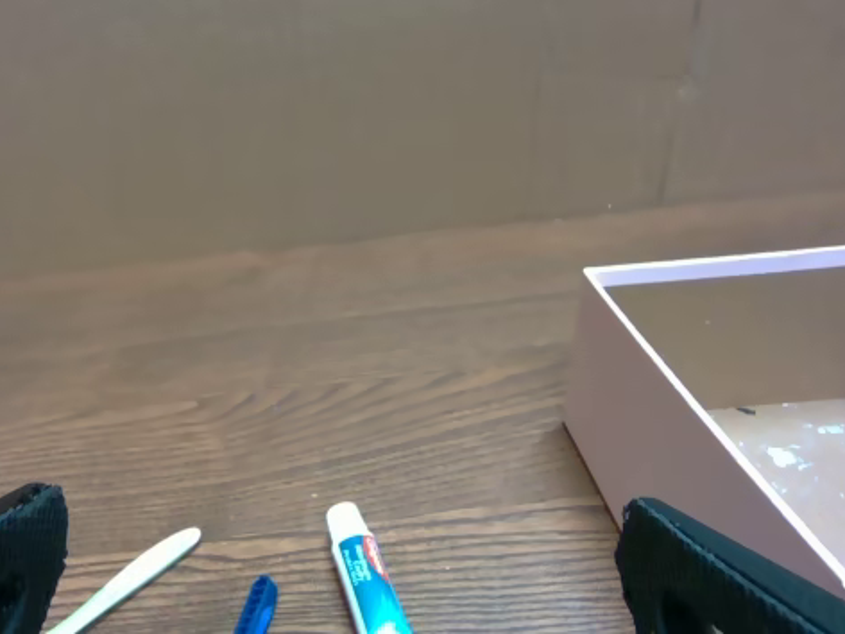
quick check: the toothpaste left or right of the tool tip
right
Given the wrist camera frame, should the end effector be moved up or down to point directly at the toothpaste?
down
how far ahead of the gripper tips is the toothpaste along its axis
approximately 9.2 cm
